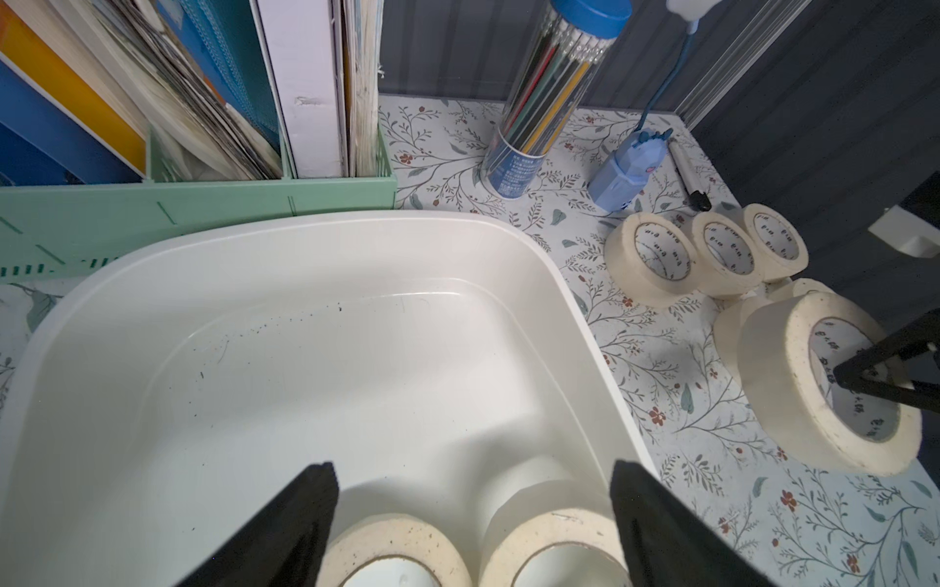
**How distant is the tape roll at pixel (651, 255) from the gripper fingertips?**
~42.4 centimetres

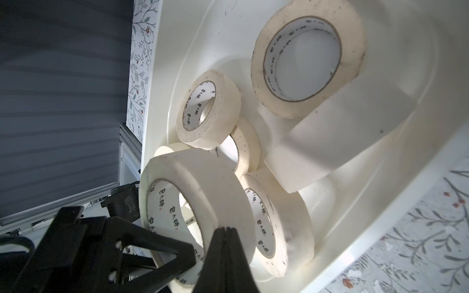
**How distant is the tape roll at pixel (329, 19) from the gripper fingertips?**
~19.9 centimetres

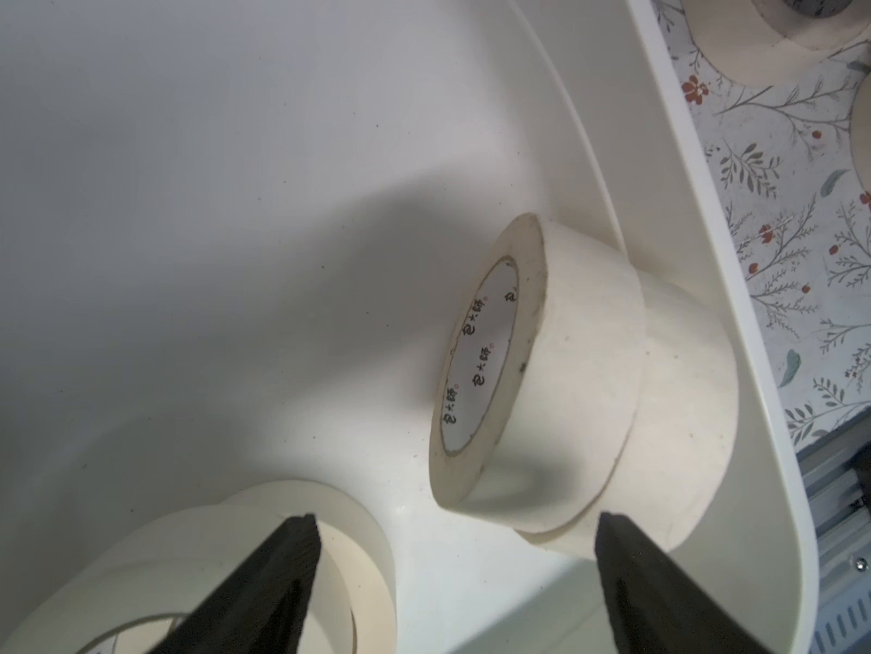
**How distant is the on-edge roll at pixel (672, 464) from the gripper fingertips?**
~6.6 centimetres

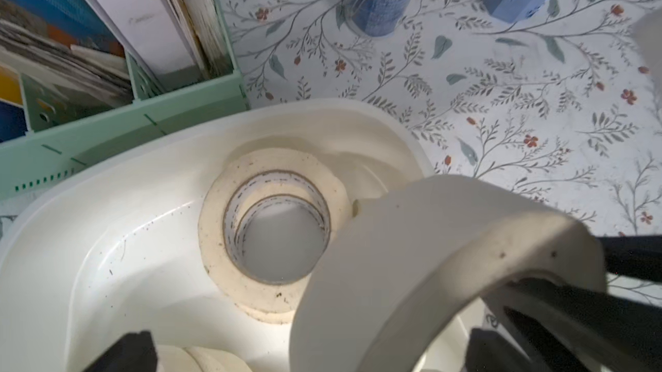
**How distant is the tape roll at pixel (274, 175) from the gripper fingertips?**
~18.9 centimetres

